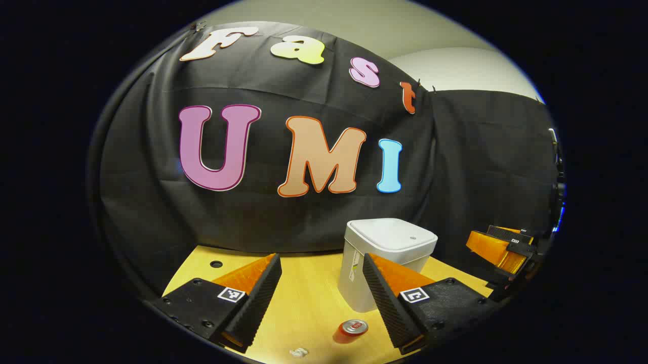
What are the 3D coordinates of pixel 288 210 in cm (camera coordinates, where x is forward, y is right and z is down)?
(55.1, -12.5, 9.5)

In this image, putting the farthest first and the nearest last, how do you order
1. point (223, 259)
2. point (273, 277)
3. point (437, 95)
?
point (437, 95)
point (223, 259)
point (273, 277)

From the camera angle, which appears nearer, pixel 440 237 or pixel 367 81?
pixel 367 81

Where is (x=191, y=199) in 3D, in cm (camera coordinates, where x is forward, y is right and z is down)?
(41.5, -45.4, 5.0)

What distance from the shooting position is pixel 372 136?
0.636 metres

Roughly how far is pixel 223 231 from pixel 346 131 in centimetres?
62.1

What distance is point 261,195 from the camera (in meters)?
0.502

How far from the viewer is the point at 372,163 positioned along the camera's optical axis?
0.649 metres

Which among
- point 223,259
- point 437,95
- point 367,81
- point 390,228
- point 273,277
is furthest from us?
point 437,95

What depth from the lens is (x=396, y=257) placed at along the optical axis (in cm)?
24.8

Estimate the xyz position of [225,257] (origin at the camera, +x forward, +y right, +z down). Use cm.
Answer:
(52.6, -41.5, 33.8)

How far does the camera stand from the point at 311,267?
1.872ft

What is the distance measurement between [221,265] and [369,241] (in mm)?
565

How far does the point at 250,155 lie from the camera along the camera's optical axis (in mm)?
458

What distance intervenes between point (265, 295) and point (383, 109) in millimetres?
804

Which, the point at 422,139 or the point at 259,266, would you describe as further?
the point at 422,139

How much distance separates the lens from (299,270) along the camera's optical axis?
1.781 ft

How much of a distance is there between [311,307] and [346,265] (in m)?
0.193

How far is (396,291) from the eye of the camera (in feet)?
0.245

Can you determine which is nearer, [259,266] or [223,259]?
[259,266]

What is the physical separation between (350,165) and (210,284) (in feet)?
1.940

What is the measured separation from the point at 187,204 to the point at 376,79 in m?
1.015

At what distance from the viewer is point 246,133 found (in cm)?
41.6
